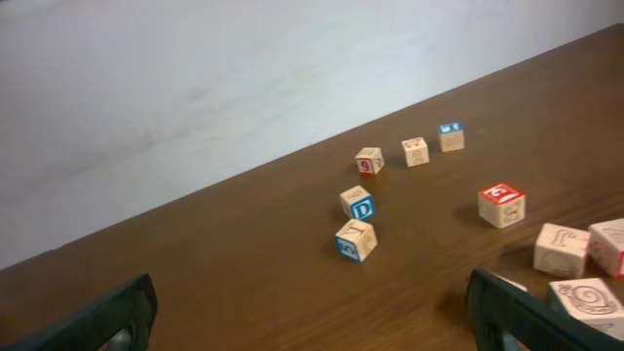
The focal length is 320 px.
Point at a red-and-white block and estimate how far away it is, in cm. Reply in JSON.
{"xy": [501, 198], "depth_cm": 31.2}
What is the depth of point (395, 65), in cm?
62.4
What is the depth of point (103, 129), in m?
0.543
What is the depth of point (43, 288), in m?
0.484
